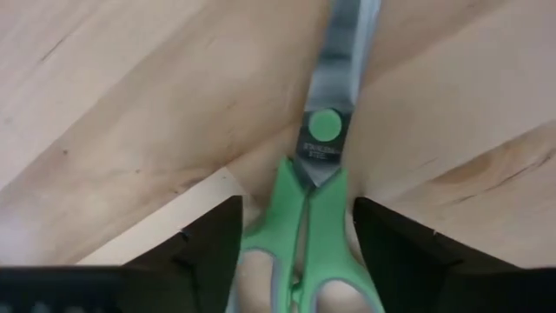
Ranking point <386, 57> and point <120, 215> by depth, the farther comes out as point <120, 215>.
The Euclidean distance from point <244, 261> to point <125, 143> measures sixty-six millimetres.
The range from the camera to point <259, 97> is ninety millimetres.
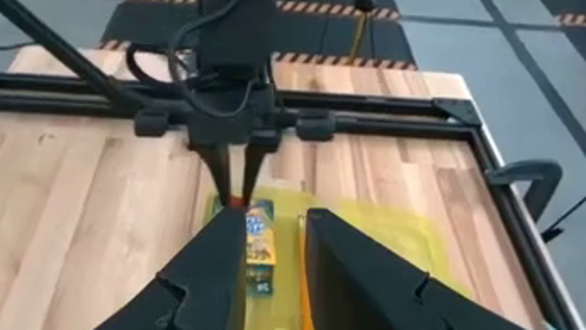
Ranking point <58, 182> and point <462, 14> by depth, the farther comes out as point <462, 14>.
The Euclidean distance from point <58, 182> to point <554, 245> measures one thousand six hundred ninety-six millimetres.
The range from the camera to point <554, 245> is one thousand nine hundred twelve millimetres.
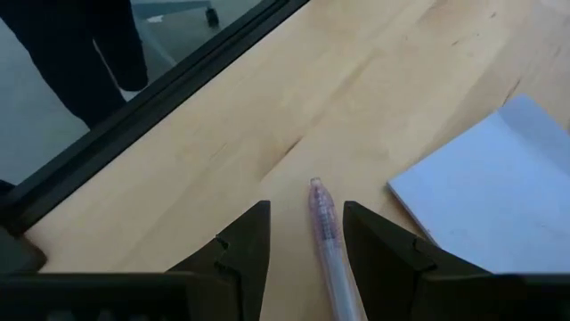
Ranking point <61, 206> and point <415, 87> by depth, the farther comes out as point <415, 87>.
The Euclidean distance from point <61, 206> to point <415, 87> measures one hundred sixty-three millimetres.
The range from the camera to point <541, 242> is one hundred six millimetres.
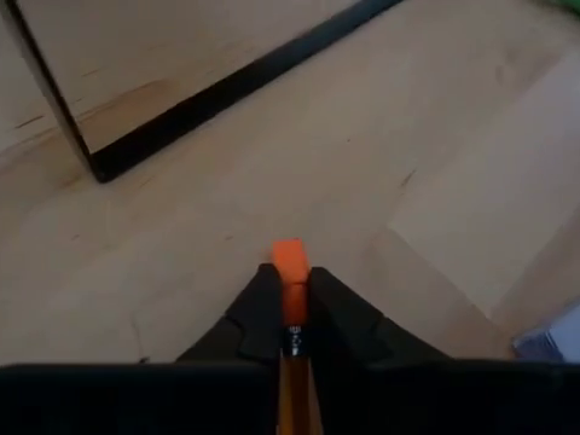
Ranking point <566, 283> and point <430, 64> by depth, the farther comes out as point <430, 64>.
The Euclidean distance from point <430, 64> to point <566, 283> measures ninety-one millimetres.
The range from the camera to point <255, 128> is one hundred twenty-five millimetres.
